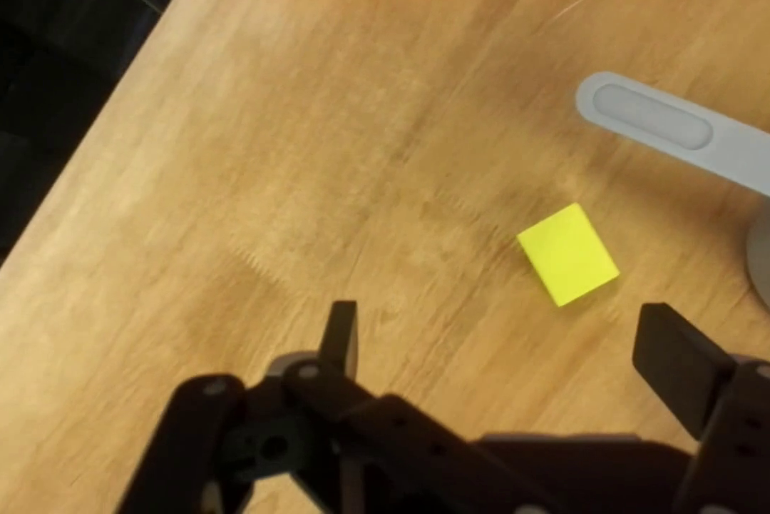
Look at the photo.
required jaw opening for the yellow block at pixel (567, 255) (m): 0.03
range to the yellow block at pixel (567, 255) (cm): 21
